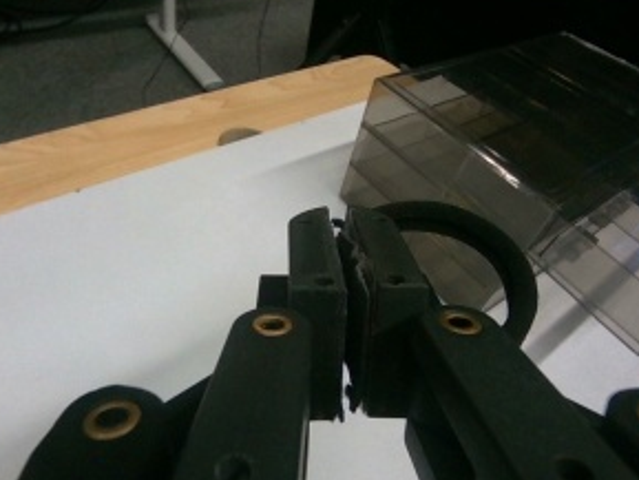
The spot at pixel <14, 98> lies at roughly 1.34 metres from the camera.
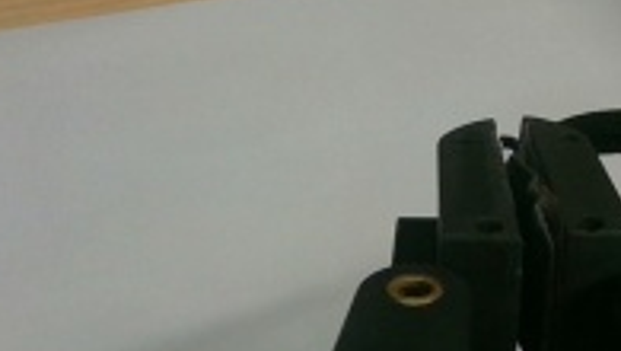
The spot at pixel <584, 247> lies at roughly 0.07 metres from the camera.
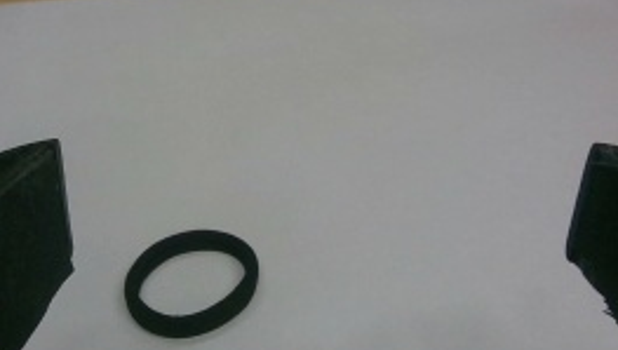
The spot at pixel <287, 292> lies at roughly 0.20 metres from the camera.
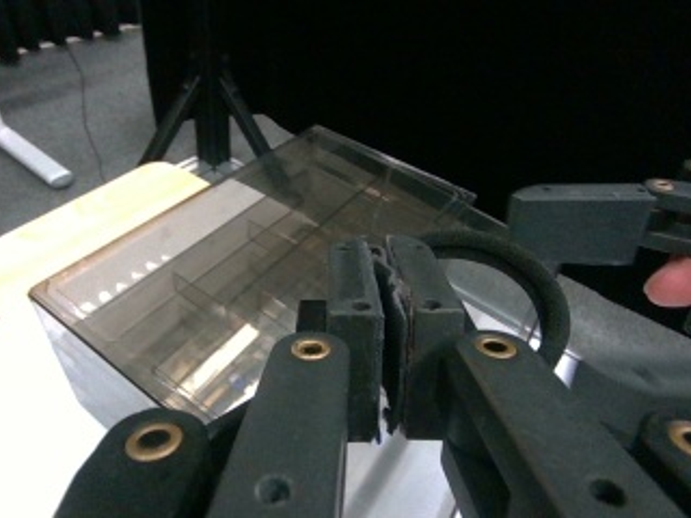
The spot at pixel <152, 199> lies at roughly 0.45 metres from the camera.
